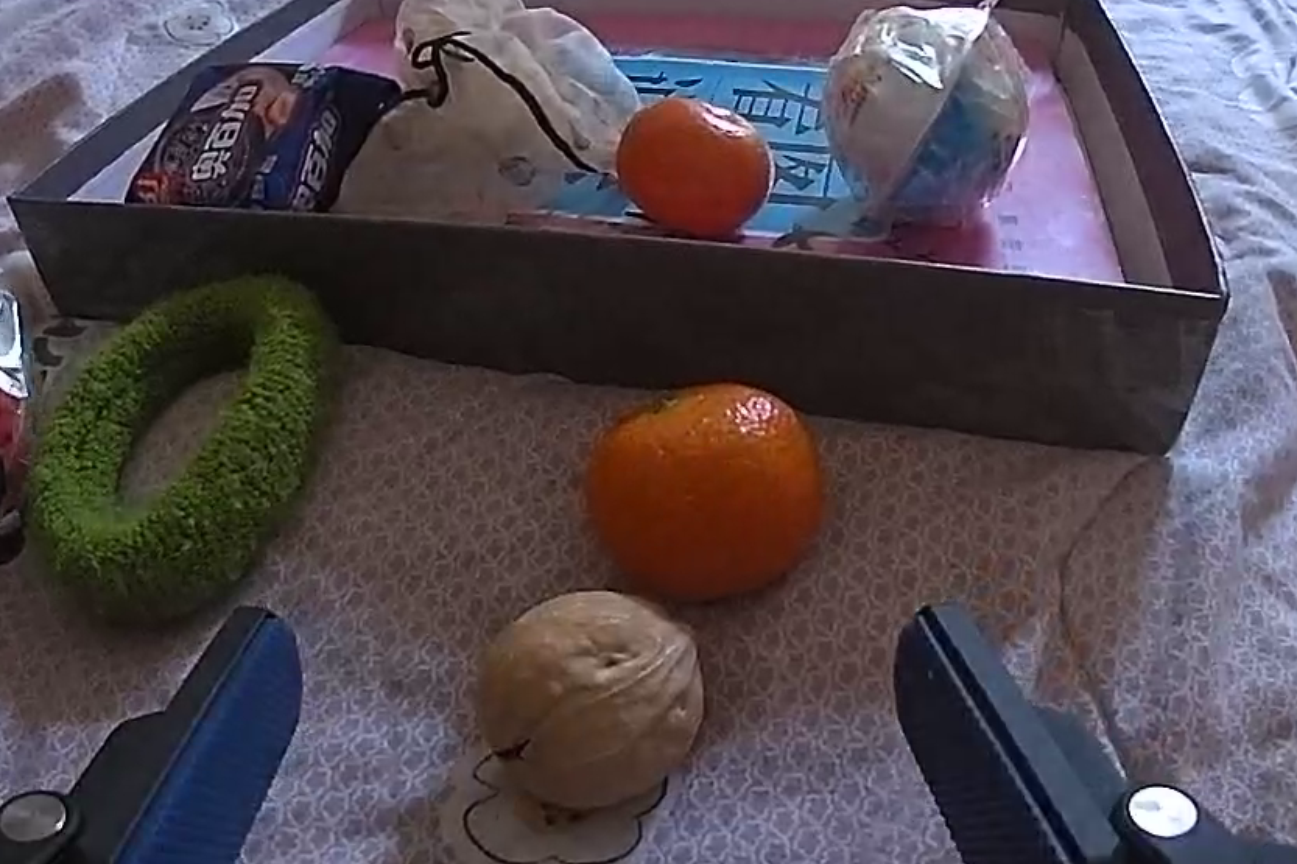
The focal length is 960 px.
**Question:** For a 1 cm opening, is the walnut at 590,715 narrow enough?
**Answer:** No.

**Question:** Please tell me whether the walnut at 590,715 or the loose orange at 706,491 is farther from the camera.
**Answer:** The loose orange.

